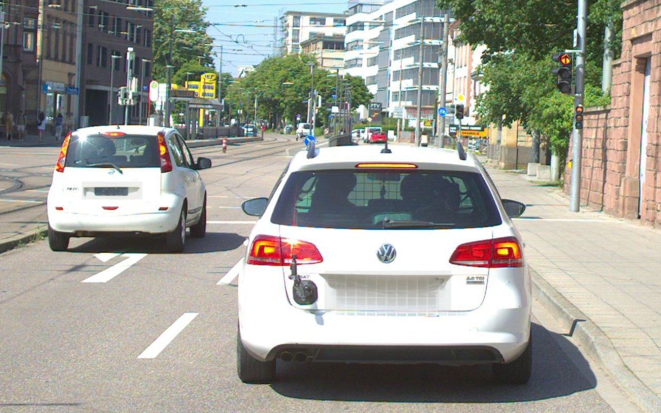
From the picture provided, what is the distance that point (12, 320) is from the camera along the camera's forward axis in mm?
14641

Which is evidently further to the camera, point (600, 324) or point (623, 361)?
point (600, 324)

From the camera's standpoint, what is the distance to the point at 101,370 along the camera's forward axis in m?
11.7

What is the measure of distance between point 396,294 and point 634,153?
23954 mm

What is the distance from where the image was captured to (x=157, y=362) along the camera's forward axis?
39.7ft

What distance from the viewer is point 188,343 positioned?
13.1 m

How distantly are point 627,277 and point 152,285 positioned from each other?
15.7 ft

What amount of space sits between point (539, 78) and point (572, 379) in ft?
167

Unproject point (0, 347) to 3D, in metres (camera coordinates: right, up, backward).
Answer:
(-2.34, -0.99, -12.81)

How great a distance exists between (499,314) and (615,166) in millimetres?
27804

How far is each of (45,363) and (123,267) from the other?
7.97m

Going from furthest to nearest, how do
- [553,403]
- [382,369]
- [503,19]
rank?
[503,19] > [553,403] > [382,369]

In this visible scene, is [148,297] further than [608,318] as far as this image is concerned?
Yes

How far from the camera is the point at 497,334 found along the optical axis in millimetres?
9613

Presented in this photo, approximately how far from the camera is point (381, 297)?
9.68 m

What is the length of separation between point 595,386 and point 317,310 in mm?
2351

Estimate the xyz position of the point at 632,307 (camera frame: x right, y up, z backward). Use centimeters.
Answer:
(252, -84, -1493)

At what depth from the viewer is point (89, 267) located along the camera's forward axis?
20.1m

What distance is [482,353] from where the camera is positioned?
9.59 metres

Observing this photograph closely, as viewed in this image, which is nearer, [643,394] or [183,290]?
[643,394]

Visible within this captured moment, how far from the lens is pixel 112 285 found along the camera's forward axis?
17899mm

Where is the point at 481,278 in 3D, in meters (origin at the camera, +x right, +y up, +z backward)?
(0.82, -0.38, -9.65)

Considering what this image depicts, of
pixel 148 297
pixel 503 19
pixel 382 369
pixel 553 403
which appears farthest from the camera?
pixel 503 19
